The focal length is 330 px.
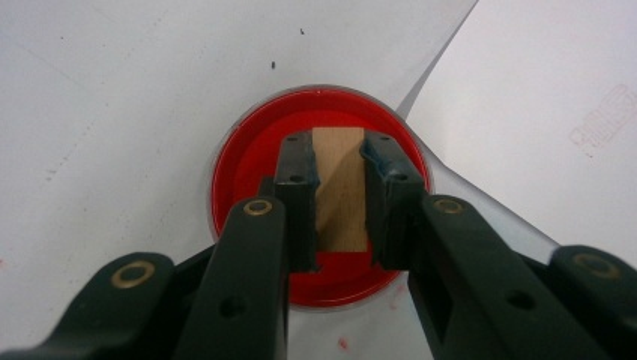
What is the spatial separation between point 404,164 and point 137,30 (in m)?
0.121

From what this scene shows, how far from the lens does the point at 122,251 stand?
0.411ft

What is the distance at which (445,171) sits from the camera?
127 millimetres

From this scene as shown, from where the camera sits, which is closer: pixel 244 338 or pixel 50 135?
pixel 244 338

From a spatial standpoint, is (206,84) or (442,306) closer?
(442,306)

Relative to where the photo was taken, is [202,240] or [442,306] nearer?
[442,306]

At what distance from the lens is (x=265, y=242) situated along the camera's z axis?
2.59 inches

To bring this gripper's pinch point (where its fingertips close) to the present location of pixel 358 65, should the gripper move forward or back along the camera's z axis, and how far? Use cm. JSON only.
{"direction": "forward", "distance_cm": 2.3}

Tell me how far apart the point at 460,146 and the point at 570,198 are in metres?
0.047

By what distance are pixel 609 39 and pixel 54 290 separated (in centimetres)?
24.0

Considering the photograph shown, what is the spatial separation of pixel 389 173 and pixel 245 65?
80 mm

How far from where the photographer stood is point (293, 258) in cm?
8.6

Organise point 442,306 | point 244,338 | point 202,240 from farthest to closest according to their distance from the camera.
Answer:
point 202,240
point 442,306
point 244,338

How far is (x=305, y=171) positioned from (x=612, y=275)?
0.217 ft

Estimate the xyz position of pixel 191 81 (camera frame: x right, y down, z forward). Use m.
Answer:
(-0.051, -0.040, 0.130)

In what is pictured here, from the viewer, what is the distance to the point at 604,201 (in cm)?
12.6

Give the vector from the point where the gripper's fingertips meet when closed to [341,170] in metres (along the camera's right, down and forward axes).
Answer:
(0.002, 0.002, -0.006)

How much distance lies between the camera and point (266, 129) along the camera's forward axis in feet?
0.381

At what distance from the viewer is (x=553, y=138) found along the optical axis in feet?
0.420

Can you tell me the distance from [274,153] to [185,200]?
4.1 centimetres

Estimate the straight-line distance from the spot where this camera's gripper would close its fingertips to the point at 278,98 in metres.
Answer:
0.031

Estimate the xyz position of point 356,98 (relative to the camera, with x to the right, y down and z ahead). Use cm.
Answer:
(1.3, -2.9, 11.4)

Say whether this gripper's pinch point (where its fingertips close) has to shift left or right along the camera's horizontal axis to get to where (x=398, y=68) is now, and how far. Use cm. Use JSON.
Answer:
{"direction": "right", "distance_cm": 2.7}

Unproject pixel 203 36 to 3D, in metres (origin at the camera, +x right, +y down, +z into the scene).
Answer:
(-0.047, -0.058, 0.132)

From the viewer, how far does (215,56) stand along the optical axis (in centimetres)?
13.1

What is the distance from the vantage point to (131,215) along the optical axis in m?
0.126

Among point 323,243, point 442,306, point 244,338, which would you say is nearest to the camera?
point 244,338
